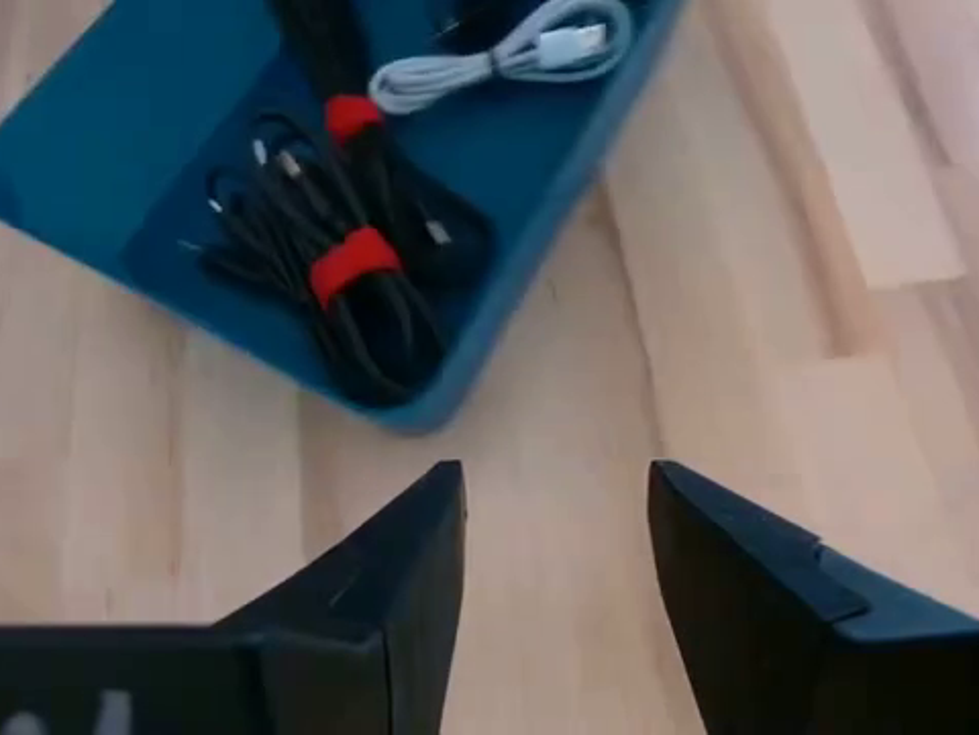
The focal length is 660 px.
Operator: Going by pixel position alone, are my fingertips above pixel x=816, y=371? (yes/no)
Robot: No.
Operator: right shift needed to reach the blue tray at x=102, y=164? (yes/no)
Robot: no
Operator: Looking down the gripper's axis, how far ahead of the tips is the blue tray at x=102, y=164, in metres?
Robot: 0.182 metres forward.
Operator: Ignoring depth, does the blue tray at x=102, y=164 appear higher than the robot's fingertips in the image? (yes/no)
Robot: Yes.
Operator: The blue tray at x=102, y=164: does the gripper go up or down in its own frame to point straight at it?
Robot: Up.
